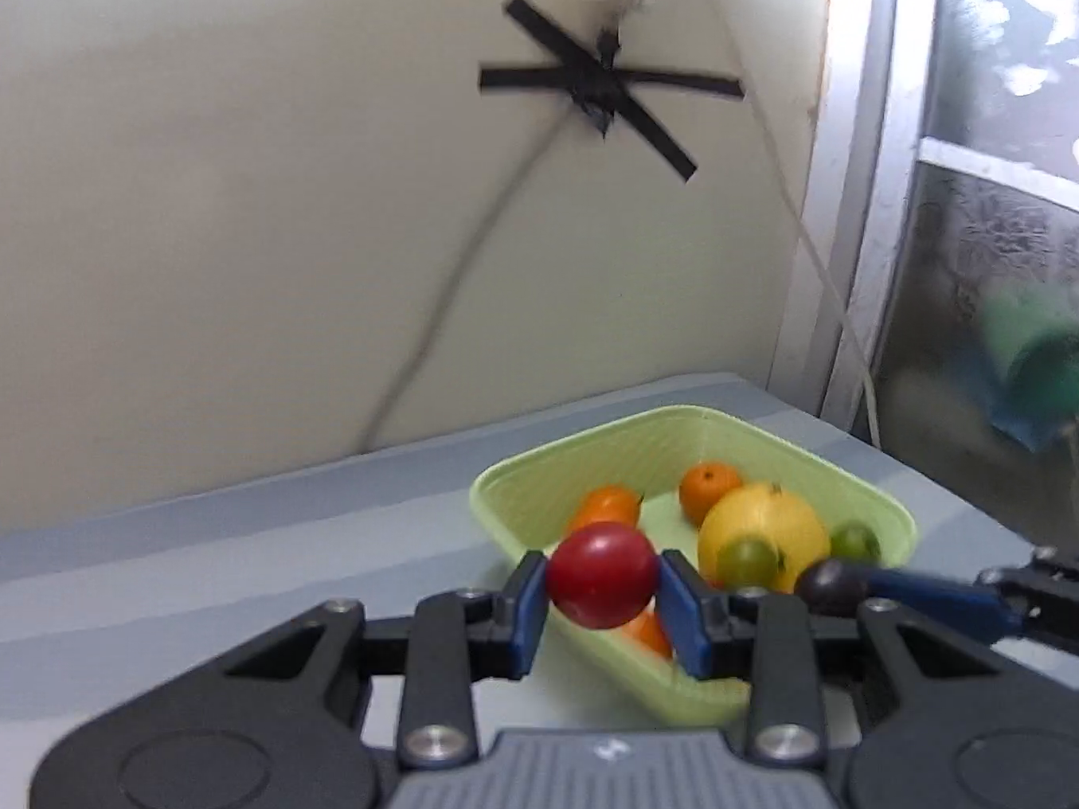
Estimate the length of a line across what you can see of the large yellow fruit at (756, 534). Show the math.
Actual span ≈ 6.0 cm
Endpoints: (700, 529), (829, 542)
Span in pixels = √((829 − 700)² + (542 − 529)²) = 130 px
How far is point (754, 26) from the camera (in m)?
0.41
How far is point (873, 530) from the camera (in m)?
0.28
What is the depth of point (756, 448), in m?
0.33
